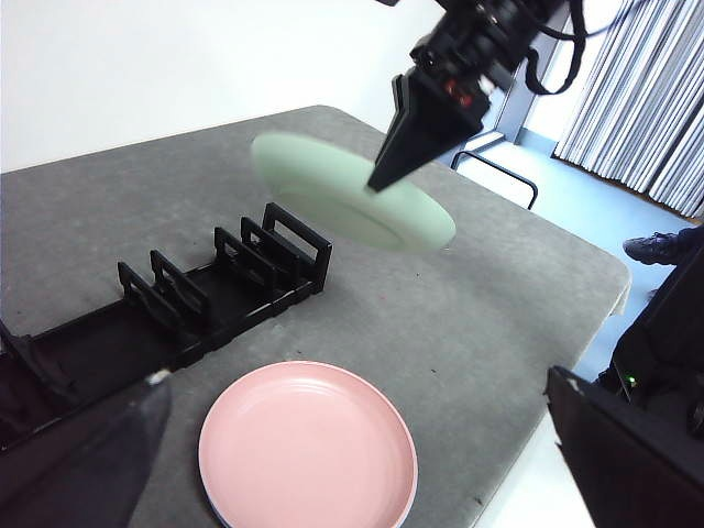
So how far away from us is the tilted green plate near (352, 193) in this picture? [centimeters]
about 41.2 cm
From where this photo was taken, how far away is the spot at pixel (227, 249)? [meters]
about 0.683 m
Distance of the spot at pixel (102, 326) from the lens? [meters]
about 0.556 m
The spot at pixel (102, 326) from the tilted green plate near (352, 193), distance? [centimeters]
about 33.8 cm
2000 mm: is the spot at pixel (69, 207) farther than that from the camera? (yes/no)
no
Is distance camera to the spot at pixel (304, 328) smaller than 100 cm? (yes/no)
yes
